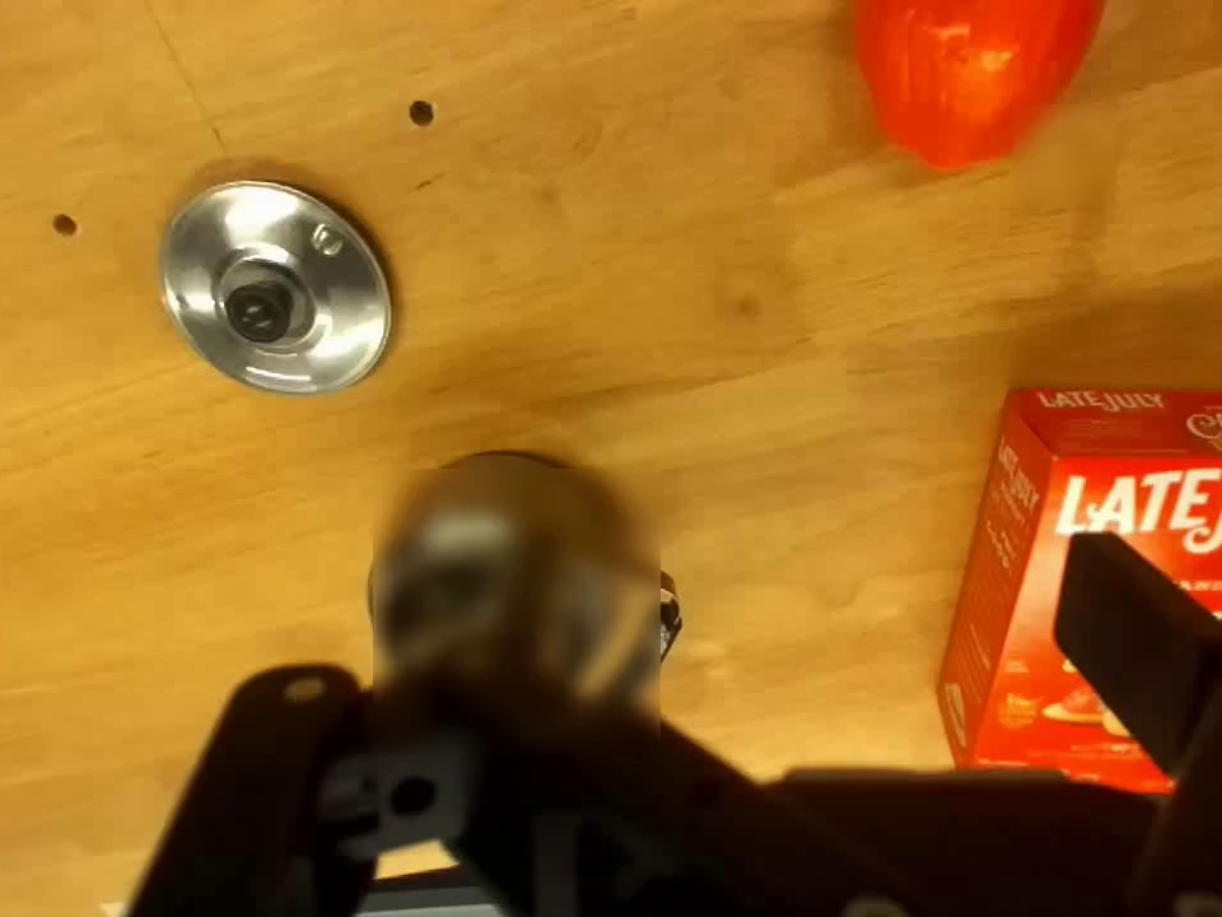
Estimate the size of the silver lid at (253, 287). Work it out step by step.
Real size ≈ 9.2 cm
Opposite edges: (163, 287), (387, 287)
Apparent size = 387 - 163 = 224 px
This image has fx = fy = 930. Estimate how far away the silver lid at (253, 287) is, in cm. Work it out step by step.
Distance from the camera = focal length × real size / apparent size = 930 × 9.2 / 224 = 38.2 cm
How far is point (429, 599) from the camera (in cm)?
36.9
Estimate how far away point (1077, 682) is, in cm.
43.1
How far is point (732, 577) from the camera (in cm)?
48.0
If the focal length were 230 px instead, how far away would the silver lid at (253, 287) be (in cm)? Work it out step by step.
Distance from the camera = focal length × real size / apparent size = 230 × 9.2 / 224 = 9.4 cm
